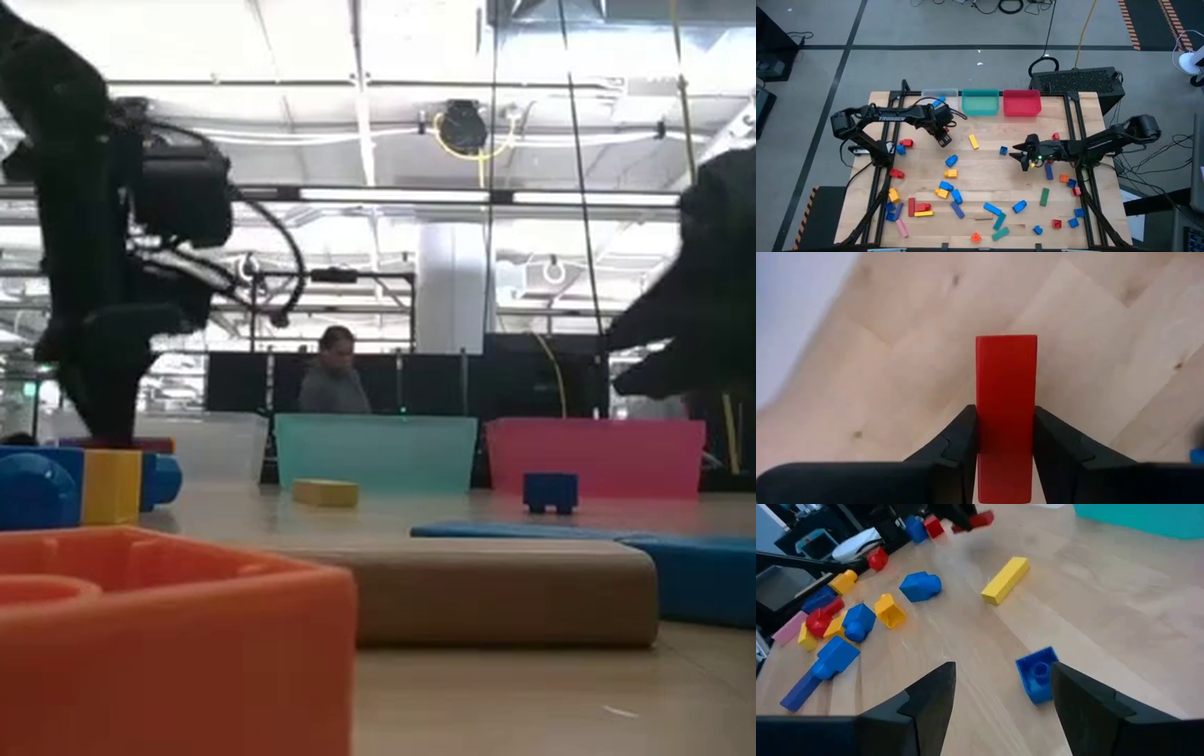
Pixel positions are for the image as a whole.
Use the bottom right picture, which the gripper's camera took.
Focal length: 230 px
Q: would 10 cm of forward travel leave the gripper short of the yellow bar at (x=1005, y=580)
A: yes
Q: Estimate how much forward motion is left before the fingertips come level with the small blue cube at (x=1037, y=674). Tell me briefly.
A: 5.8 cm or so.
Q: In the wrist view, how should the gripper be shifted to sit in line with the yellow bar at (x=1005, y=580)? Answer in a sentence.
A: It needs 1.7 cm right and 1.7 cm up.
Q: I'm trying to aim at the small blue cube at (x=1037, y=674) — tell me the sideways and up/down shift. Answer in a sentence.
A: I'd say 3.2 cm right and 3.8 cm down.
